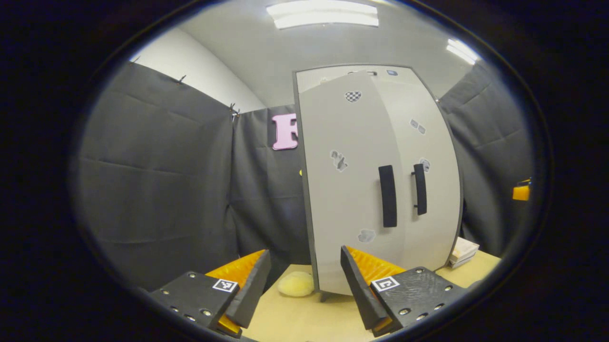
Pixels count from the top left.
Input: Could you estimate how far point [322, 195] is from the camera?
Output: ~43 centimetres
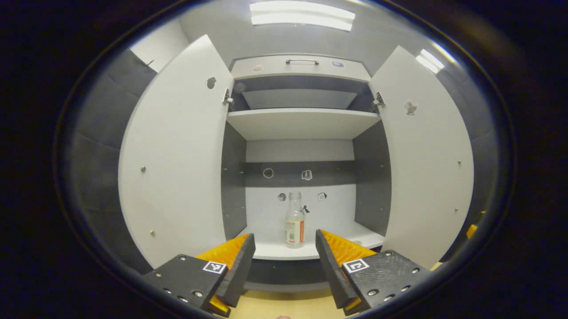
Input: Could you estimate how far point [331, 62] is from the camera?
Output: ~39 centimetres
